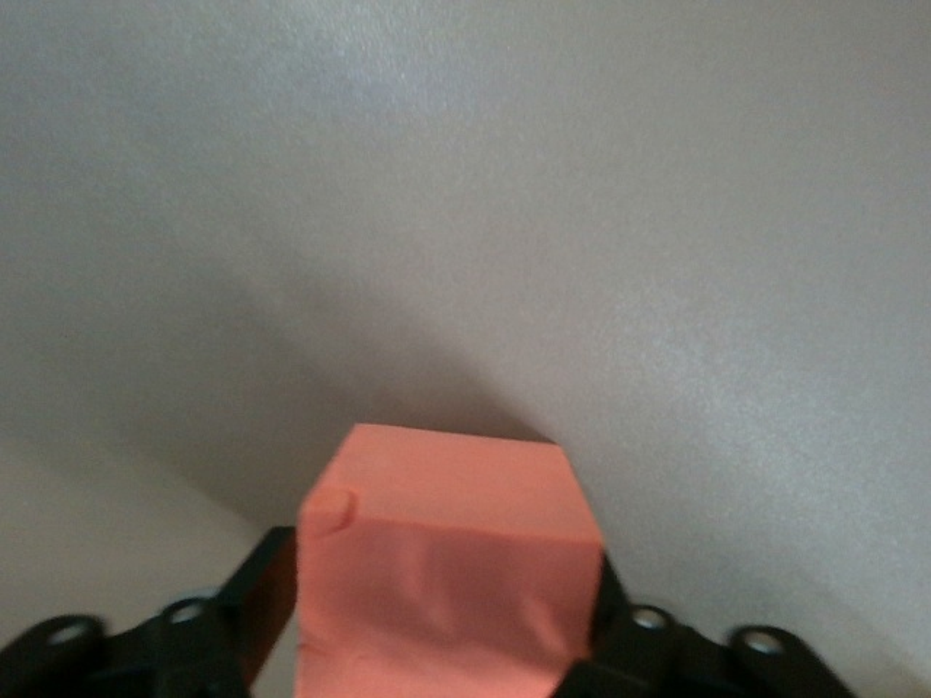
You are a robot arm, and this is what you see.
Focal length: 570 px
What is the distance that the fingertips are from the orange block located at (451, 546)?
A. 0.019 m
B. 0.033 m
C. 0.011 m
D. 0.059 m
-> D
